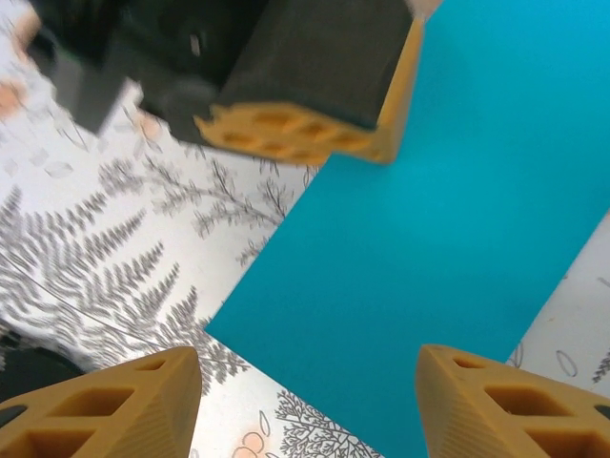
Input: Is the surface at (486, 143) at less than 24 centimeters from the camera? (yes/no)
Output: Yes
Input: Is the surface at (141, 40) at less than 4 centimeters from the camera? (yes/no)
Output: No
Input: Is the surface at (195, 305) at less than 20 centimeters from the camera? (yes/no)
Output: Yes
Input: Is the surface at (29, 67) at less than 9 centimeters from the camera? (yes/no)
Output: No
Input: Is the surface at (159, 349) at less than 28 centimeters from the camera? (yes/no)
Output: Yes
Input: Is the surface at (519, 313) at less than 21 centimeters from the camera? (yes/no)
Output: Yes
